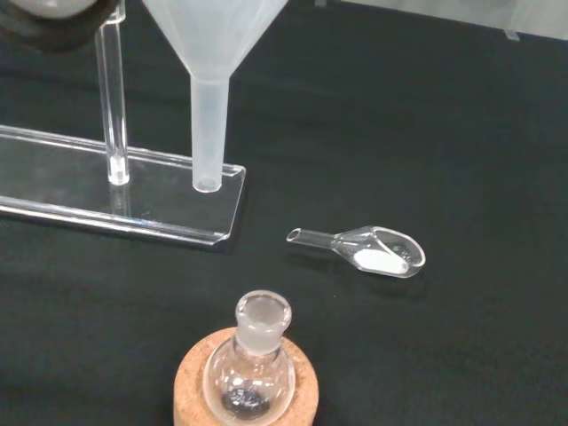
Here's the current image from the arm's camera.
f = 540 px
Which would the camera see as farther away: the spot at 108,323 or the spot at 56,406? The spot at 108,323.
Compute the depth of the small round-bottom flask at 254,360 in camera coordinates. About 10.5 inches.
Estimate the real-world distance between the small round-bottom flask at 254,360 and the spot at 64,367. About 5.0 inches.
Which is closer to the camera if you compare the spot at 521,354 and the spot at 64,367? The spot at 64,367.
The spot at 169,392 and the spot at 252,176: which of them is farther from the lens? The spot at 252,176.
How far off is the spot at 53,401 from whoever took this picture? About 11.9 inches.
What is the true 3D distance from the spot at 169,392 to the spot at 53,401? About 2.4 inches.
dist the spot at 521,354 to the spot at 56,406? About 11.8 inches.
